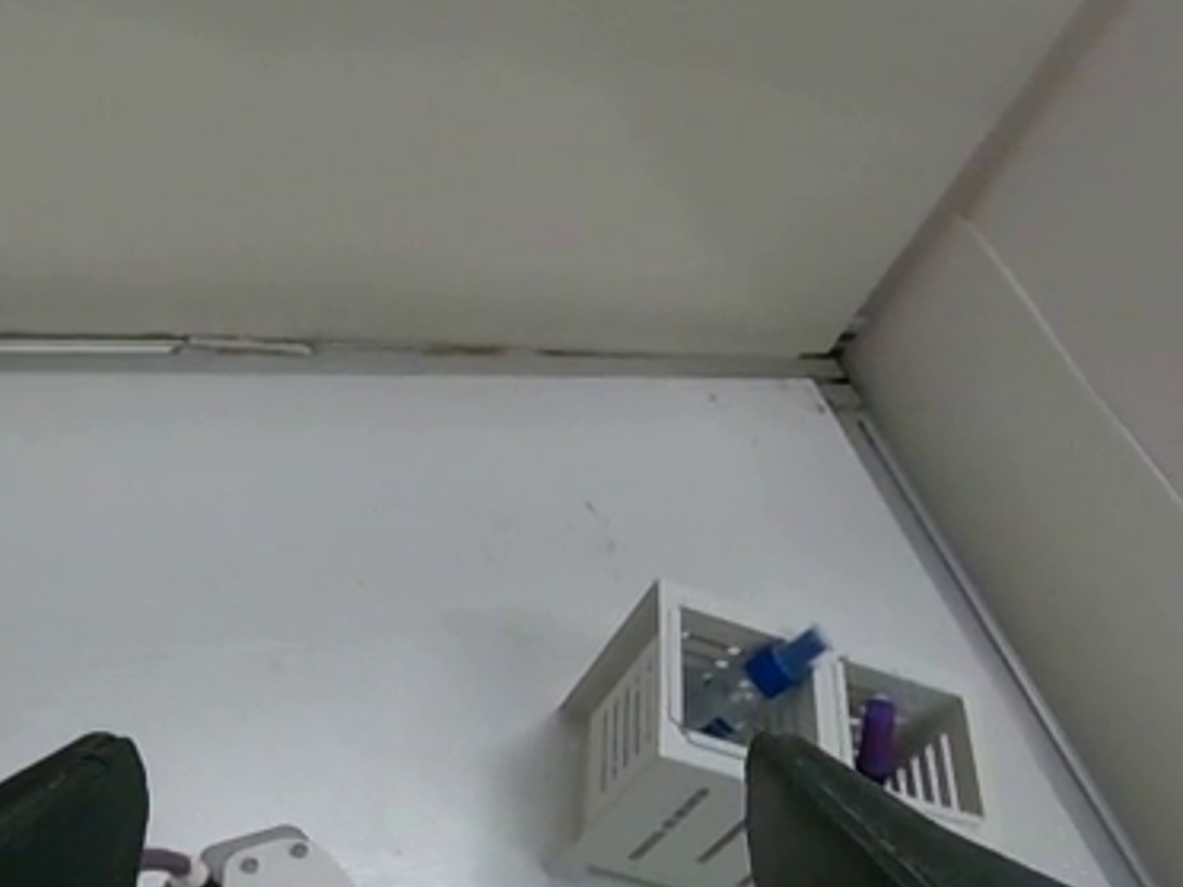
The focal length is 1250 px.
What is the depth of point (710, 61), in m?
0.74
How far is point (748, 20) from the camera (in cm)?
72.9
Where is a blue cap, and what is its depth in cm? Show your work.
Location: (780, 666)
Opposite edges: (753, 683), (821, 637)
Size in pixels = √((821 − 753)² + (683 − 637)²) = 82 px
True size ≈ 4.1 cm
Depth = focal length × true size ÷ size in pixels = 1250 × 4.1 ÷ 82 = 62.5 cm
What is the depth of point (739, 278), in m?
0.93
